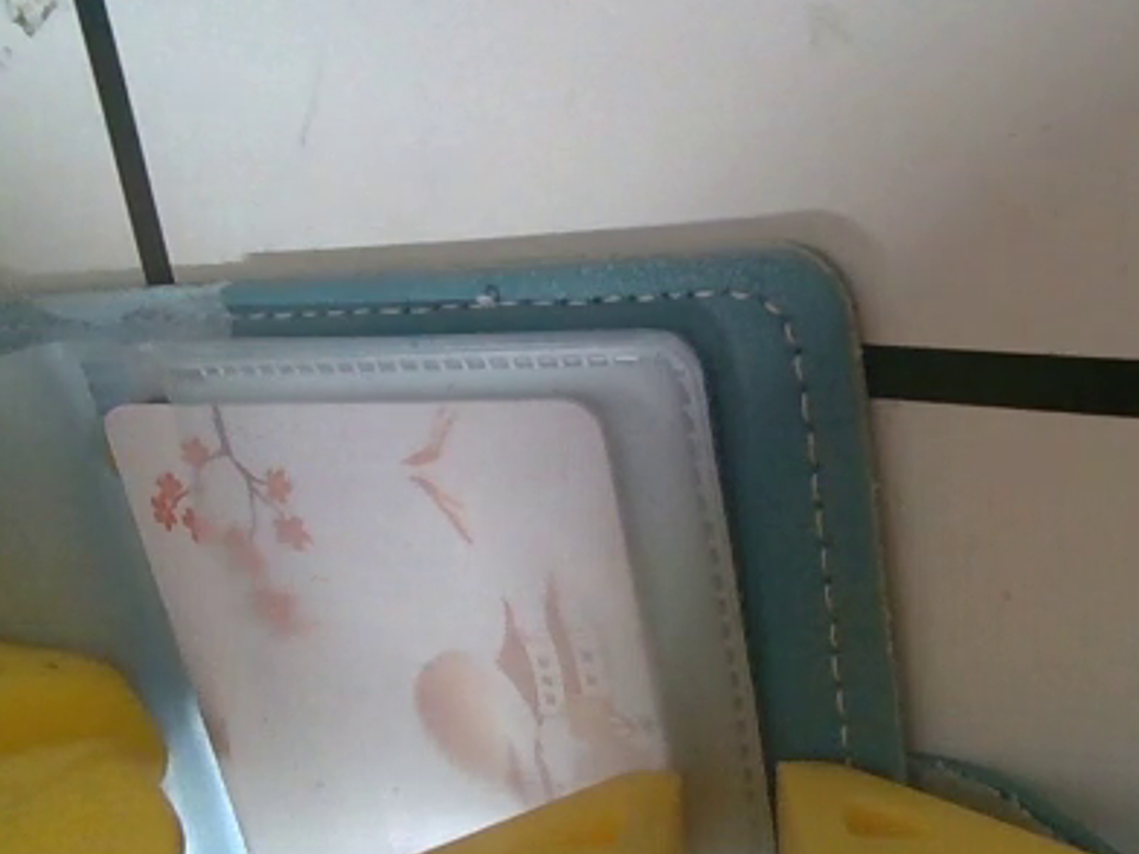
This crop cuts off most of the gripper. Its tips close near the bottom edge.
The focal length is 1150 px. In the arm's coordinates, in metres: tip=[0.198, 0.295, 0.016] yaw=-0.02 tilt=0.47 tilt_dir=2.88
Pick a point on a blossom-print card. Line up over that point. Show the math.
Blossom-print card: at (396, 579)
Going straight down, the gripper lands at: (742, 814)
Error right in the picture ≈ -0.032 m
Error up in the picture ≈ 0.015 m
Picture right, in the arm's axes = (cos(yaw), sin(yaw)) = (cos(-0.02), sin(-0.02)) = (1.000, -0.020)
Picture up, in the arm's axes = (-sin(yaw), cos(yaw)) = (0.020, 1.000)
Move = error right × picture right + error up × picture up = -0.032 × (1.000, -0.020) + 0.015 × (0.020, 1.000) = (-0.032, 0.016) m
New position = tip + move = (0.198, 0.295) + (-0.032, 0.016) = (0.166, 0.311) m
Distance to move = √((-0.032)² + 0.016²) = 0.036 m
Lined up before moving (within 0.02 m)? 0.036 ≥ 0.02, so no
